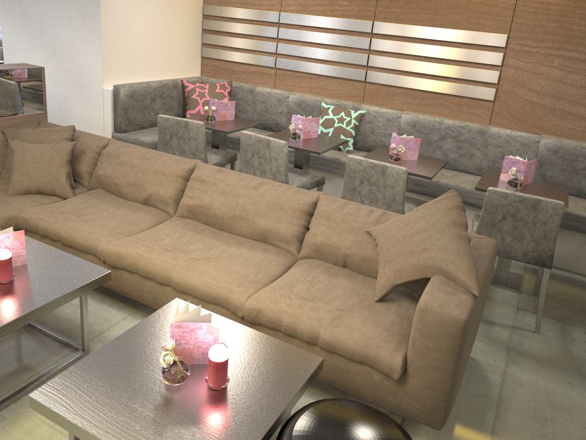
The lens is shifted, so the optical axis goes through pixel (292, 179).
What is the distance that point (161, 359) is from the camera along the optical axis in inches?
60.5

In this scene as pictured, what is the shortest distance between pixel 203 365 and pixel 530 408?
1.49 m

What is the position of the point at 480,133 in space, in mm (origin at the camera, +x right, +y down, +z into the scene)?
(1449, -361, 3900)

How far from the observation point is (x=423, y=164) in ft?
11.2

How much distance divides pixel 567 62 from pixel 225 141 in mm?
2652

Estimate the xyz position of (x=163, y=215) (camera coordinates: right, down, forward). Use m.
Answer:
(-0.73, 0.20, 2.87)

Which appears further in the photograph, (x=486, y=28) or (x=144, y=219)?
(x=486, y=28)

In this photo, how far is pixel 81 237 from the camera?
8.39 feet

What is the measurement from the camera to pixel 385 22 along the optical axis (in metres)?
4.21

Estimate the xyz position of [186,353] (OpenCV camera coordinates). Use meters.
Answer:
(-0.35, 0.57, 1.66)

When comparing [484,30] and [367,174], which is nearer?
[367,174]

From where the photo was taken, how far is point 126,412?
4.77 ft

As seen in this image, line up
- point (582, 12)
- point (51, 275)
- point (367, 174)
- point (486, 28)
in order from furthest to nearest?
1. point (486, 28)
2. point (582, 12)
3. point (367, 174)
4. point (51, 275)

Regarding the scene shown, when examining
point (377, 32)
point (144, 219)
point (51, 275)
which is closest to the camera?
point (51, 275)

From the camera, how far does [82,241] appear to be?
2.55 metres

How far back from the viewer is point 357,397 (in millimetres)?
2178

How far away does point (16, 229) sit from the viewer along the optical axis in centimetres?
274

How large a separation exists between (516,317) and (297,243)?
1.41m

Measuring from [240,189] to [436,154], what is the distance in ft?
6.69

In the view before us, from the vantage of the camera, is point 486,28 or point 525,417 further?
point 486,28

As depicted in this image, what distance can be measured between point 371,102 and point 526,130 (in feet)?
4.15

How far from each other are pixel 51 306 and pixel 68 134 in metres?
1.51

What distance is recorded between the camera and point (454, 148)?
4.02 metres
